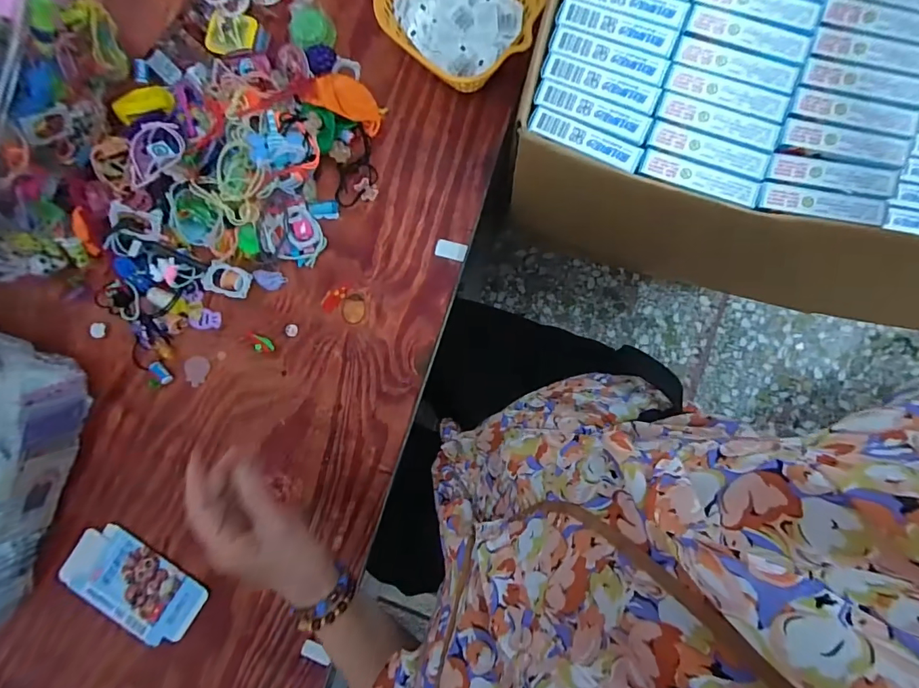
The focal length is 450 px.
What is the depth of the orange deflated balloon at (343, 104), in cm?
46.1
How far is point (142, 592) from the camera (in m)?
0.473
